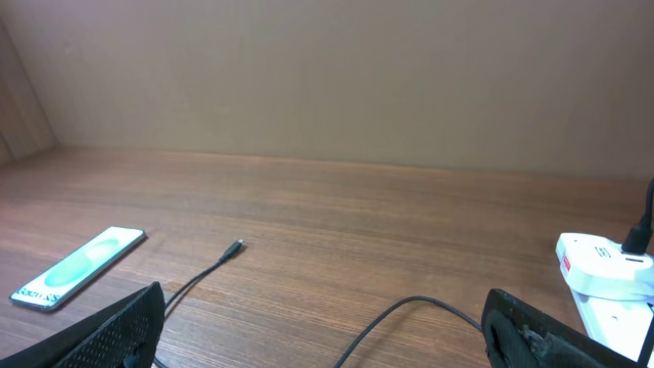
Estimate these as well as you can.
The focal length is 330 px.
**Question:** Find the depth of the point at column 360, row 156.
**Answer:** About 65.1 centimeters

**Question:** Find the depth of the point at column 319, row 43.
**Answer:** About 57.6 centimeters

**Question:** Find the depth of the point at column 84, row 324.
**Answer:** About 6.8 centimeters

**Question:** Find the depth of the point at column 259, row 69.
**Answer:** About 63.4 centimeters

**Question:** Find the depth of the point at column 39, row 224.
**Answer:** About 52.8 centimeters

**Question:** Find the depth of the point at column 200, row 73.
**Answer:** About 67.7 centimeters

